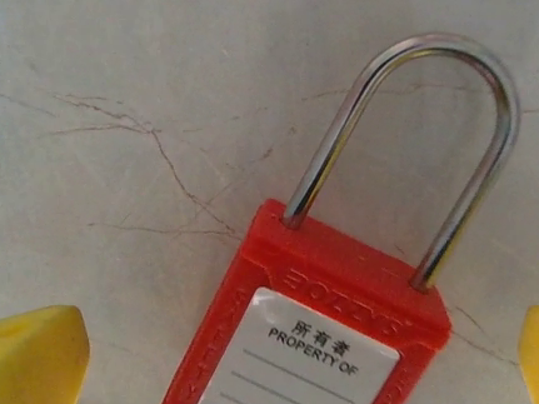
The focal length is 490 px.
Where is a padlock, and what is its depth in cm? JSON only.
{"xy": [319, 335], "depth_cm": 8.4}
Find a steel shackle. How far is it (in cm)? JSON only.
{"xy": [438, 44], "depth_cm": 9.3}
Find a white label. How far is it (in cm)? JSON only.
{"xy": [299, 377], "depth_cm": 8.6}
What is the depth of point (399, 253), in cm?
10.2
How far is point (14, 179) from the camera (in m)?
0.10
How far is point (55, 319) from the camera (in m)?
0.08
